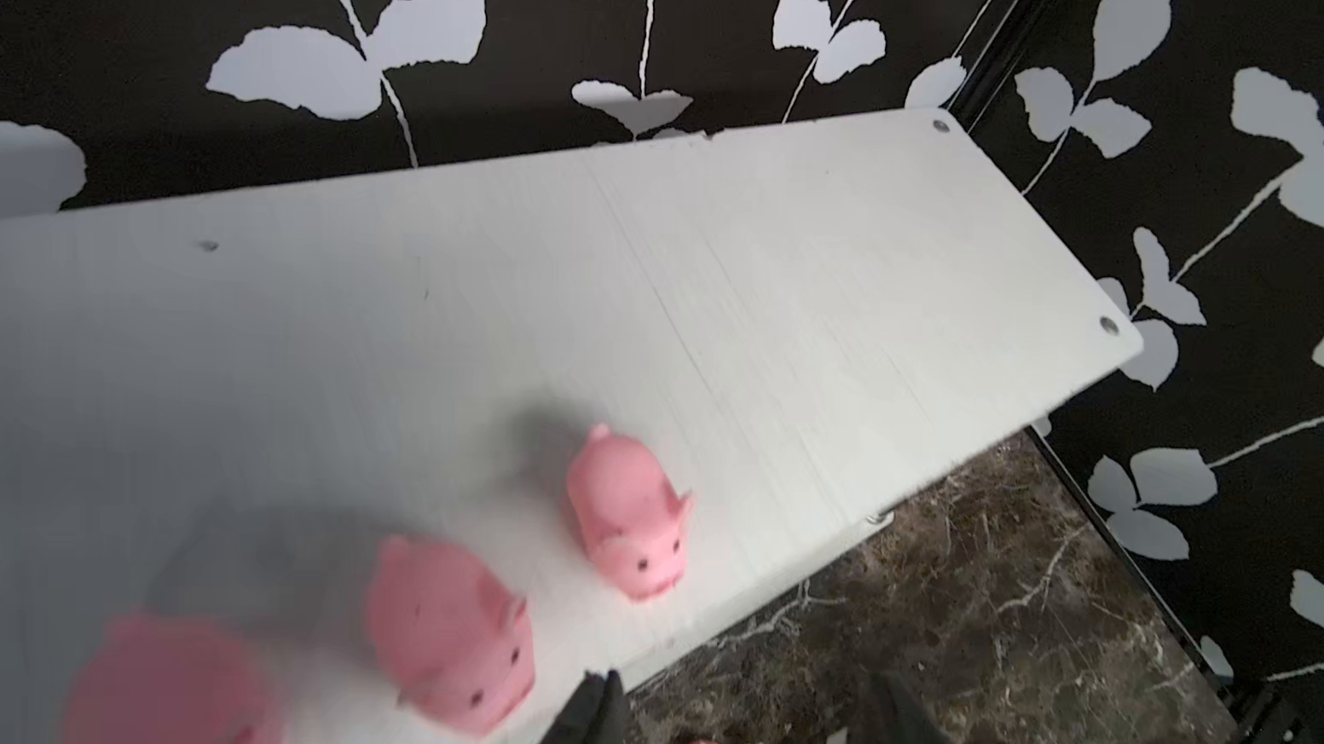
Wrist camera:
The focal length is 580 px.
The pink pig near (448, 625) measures 4.1 cm across.
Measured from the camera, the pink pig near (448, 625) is 13.7 cm away.
